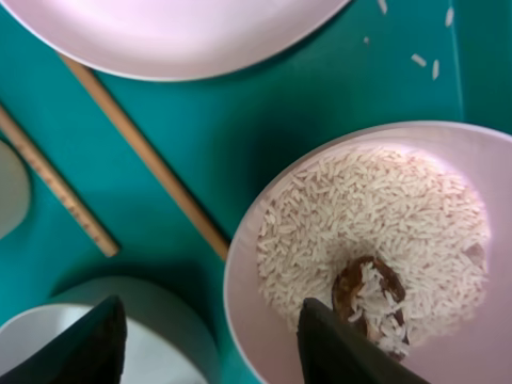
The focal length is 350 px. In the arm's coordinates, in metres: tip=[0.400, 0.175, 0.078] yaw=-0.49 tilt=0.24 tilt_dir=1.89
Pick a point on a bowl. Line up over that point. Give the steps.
Bowl: pixel (498, 350)
Where the gripper would land: (227, 258)
Offset right in the picture ~ 0.107 m
Offset up in the picture ~ -0.038 m
Picture right, in the arm's axes = (cos(yaw), sin(yaw)) = (cos(-0.49), sin(-0.49)) = (0.882, -0.471)
Picture up, in the arm's axes = (-sin(yaw), cos(yaw)) = (0.471, 0.882)
Move = offset right * picture right + offset up * picture up = 0.107 * (0.882, -0.471) + (-0.038) * (0.471, 0.882) = (0.076, -0.084) m
New position = tip + move = (0.400, 0.175) + (0.076, -0.084) = (0.476, 0.091) m
Length of the move = sqrt(0.076**2 + (-0.084)**2) = 0.113 m
Lined up already (within 0.02 m)? 0.113 >= 0.02, so no
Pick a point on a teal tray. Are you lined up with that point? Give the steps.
Teal tray: pixel (230, 126)
Where the gripper would land: (227, 258)
Offset right in the picture ~ -0.005 m
Offset up in the picture ~ 0.045 m
Picture right, in the arm's axes = (cos(yaw), sin(yaw)) = (cos(-0.49), sin(-0.49)) = (0.882, -0.471)
Picture up, in the arm's axes = (-sin(yaw), cos(yaw)) = (0.471, 0.882)
Move = offset right * picture right + offset up * picture up = -0.005 * (0.882, -0.471) + 0.045 * (0.471, 0.882) = (0.017, 0.042) m
New position = tip + move = (0.400, 0.175) + (0.017, 0.042) = (0.417, 0.217) m
Length of the move = sqrt(0.017**2 + 0.042**2) = 0.045 m
Lined up (within 0.02 m)? 0.045 >= 0.02, so no
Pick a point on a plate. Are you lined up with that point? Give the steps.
Plate: pixel (162, 41)
Where the gripper would land: (227, 258)
Offset right in the picture ~ -0.034 m
Offset up in the picture ~ 0.081 m
Picture right, in the arm's axes = (cos(yaw), sin(yaw)) = (cos(-0.49), sin(-0.49)) = (0.882, -0.471)
Picture up, in the arm's axes = (-sin(yaw), cos(yaw)) = (0.471, 0.882)
Move = offset right * picture right + offset up * picture up = -0.034 * (0.882, -0.471) + 0.081 * (0.471, 0.882) = (0.008, 0.087) m
New position = tip + move = (0.400, 0.175) + (0.008, 0.087) = (0.408, 0.262) m
Length of the move = sqrt(0.008**2 + 0.087**2) = 0.087 m
Lined up (within 0.02 m)? 0.087 >= 0.02, so no
